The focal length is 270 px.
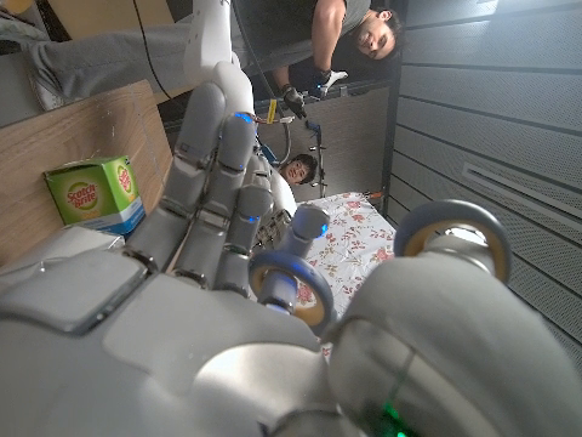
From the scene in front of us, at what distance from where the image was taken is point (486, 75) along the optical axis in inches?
61.33

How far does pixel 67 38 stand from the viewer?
152.1 cm

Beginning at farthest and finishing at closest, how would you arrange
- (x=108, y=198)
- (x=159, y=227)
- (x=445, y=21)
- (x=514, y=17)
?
(x=445, y=21)
(x=514, y=17)
(x=108, y=198)
(x=159, y=227)

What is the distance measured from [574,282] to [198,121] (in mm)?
1813

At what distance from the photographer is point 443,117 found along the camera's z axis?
6.212 feet

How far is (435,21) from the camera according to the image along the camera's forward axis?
5.884ft

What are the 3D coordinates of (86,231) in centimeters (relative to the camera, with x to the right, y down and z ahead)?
(-16.1, 0.9, 19.3)

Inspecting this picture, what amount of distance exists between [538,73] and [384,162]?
49.52 inches

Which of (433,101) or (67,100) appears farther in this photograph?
(433,101)

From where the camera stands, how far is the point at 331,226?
1304 mm

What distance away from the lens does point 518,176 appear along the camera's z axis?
150.3 centimetres

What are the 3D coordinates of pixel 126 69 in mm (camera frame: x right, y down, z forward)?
(-704, -585, 1088)

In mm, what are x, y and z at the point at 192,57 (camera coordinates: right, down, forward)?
(-166, -246, 439)

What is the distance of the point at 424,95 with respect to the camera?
201.0 centimetres

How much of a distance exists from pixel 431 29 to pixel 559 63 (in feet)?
2.63

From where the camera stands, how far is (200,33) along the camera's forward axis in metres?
0.43

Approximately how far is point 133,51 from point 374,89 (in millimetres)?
1754

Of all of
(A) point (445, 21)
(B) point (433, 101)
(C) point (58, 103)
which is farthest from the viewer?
(B) point (433, 101)

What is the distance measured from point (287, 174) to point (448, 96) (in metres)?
1.08

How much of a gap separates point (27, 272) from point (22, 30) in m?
1.42

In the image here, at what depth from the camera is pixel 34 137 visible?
0.24 meters

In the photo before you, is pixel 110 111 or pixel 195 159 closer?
pixel 195 159

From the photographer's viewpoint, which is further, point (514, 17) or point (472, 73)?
point (472, 73)
